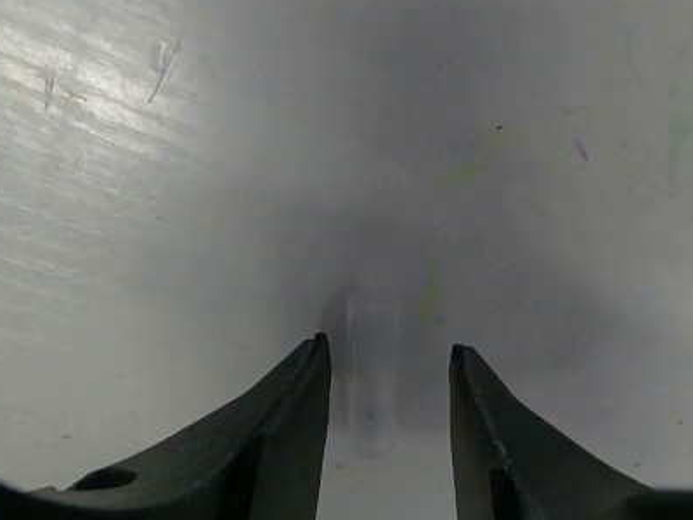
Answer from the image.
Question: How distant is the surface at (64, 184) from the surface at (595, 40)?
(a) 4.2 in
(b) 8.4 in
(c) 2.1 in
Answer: (a) 4.2 in

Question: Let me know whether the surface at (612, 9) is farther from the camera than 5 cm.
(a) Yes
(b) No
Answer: (a) Yes

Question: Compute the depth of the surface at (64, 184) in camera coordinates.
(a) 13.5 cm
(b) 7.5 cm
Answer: (a) 13.5 cm

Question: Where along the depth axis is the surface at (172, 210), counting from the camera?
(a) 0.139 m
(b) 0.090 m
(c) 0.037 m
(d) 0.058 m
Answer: (a) 0.139 m

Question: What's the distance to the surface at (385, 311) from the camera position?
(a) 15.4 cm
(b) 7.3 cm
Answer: (a) 15.4 cm

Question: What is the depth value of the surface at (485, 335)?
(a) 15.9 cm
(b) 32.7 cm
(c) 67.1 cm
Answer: (a) 15.9 cm

